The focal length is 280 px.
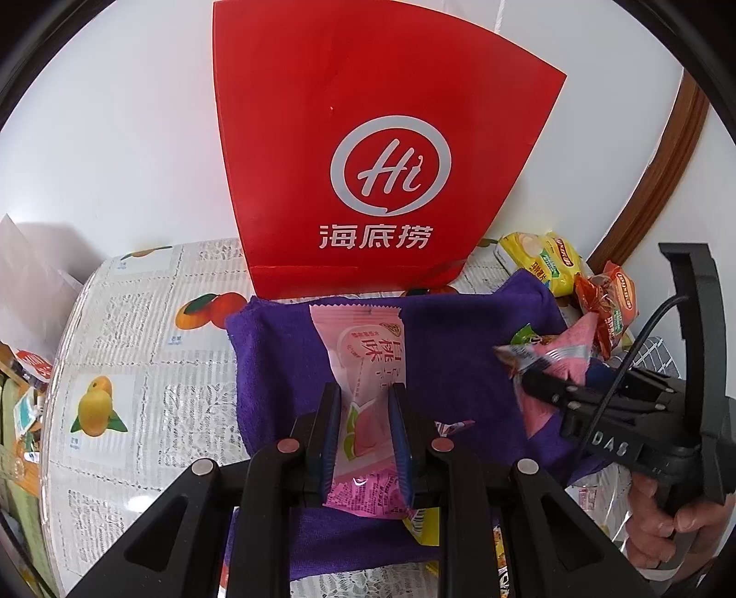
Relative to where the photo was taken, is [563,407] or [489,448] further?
[489,448]

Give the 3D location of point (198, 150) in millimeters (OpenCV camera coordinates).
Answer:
(-178, -182, 225)

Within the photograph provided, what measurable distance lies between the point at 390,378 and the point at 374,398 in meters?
0.011

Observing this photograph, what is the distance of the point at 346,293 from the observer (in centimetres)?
29.1

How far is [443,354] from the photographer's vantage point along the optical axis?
10.32 inches

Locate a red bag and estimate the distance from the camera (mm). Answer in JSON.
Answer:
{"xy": [368, 152], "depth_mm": 156}

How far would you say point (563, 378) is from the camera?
0.147m

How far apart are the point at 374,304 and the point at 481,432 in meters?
0.151

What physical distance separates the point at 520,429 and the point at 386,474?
6.10 inches

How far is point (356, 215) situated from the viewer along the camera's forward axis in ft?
0.669

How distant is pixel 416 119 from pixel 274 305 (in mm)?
182

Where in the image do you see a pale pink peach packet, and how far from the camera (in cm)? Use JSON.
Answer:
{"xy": [364, 368], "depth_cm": 10.9}

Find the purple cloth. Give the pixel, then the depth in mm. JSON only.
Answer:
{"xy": [460, 341], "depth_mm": 272}

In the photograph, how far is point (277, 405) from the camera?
0.648 feet

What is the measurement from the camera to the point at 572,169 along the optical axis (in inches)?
12.04

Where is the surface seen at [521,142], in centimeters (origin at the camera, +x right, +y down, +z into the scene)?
(11.9, -13.3, 15.6)

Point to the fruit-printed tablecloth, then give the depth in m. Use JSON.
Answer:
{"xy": [138, 359], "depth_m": 0.215}

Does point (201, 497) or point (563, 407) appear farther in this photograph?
point (563, 407)

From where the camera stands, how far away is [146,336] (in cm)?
23.1

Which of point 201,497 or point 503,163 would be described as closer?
point 201,497

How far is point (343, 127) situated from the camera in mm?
139
